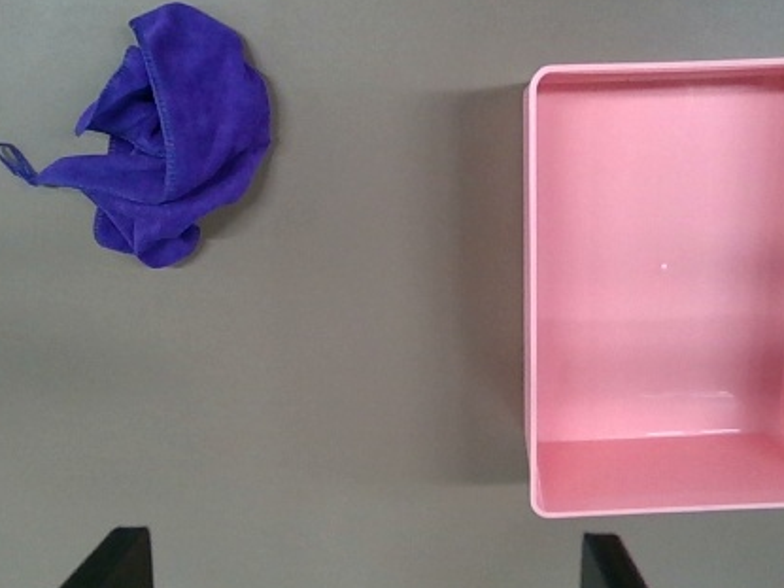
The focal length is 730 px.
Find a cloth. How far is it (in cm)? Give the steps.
Location: (184, 106)
Edges: (93, 199), (243, 49)
Apparent span = √((243 − 93)² + (199 − 49)²) = 212 px
True span ≈ 15.9 cm
Distance = focal length × true span / apparent span = 730 × 15.9 / 212 = 54.8 cm
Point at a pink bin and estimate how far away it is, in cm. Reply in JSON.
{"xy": [709, 201], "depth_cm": 57.9}
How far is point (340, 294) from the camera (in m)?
0.600
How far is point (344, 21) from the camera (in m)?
0.546
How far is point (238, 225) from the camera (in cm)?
58.6
